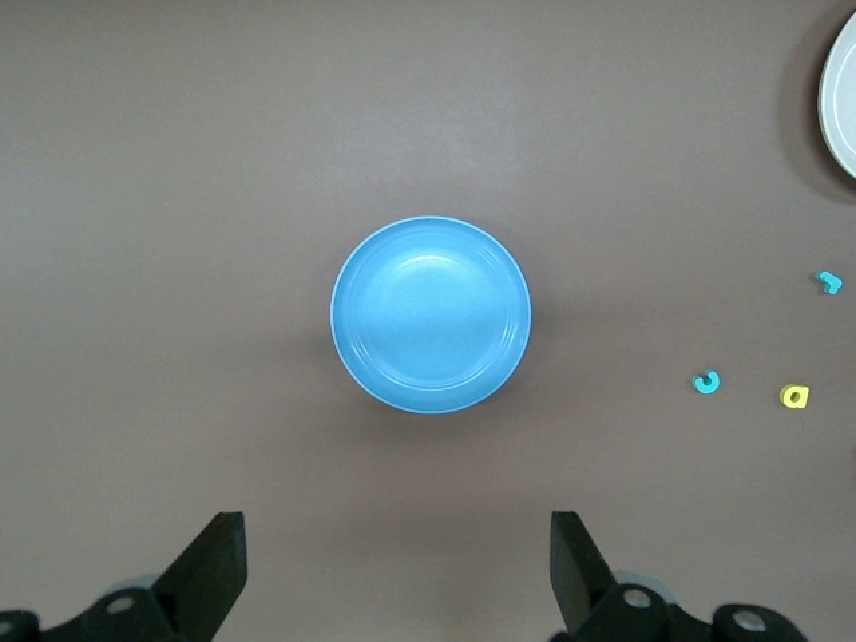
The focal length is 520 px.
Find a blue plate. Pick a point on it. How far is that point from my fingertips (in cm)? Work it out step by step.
Where the fingertips would meet: pixel (399, 522), depth ~ 16.4 cm
Blue plate: pixel (431, 314), depth ~ 52.3 cm
Forward = object depth - fingertip depth = 52.3 - 16.4 = 35.9 cm
Right of the fingertips ~ 0.9 cm
Down from the fingertips ~ -7.4 cm
Distance = sqrt(forward**2 + right**2 + down**2) = sqrt(35.9**2 + 0.9**2 + (-7.4)**2) = 36.7 cm
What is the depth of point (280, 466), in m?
0.562
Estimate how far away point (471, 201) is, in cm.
51.0
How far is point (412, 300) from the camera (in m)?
0.520
